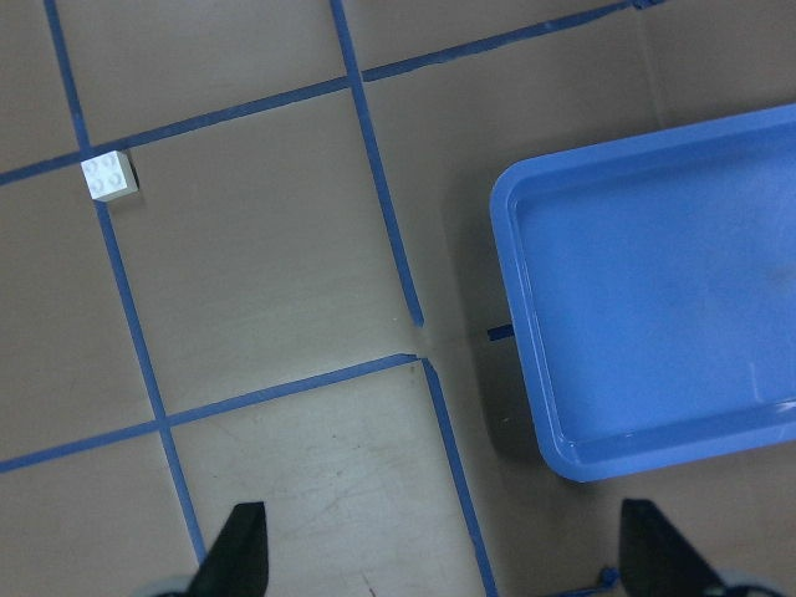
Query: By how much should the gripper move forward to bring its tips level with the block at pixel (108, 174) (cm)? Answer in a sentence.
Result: The fingertips would draw level with the block at pixel (108, 174) after a forward move of 33.7 centimeters.
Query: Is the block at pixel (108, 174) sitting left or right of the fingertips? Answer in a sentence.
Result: The side of the gripper that the block at pixel (108, 174) is on is the left.
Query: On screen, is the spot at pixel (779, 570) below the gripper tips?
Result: Yes.
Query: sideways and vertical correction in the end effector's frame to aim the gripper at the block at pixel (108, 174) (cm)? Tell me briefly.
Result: Move 26.0 centimeters left and 12.6 centimeters up.
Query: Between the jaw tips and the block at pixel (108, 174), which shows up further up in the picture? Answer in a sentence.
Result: The block at pixel (108, 174) is further up in the picture.
